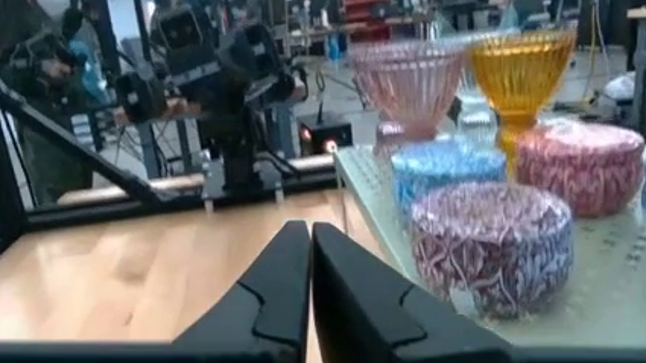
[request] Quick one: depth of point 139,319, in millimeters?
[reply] 466 mm.
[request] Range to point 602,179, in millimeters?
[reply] 271 mm.
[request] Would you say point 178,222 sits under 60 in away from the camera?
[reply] Yes.
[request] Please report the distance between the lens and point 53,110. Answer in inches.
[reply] 76.9 in.
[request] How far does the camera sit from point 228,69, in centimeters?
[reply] 55.3 cm.
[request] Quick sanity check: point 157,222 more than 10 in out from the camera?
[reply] Yes.
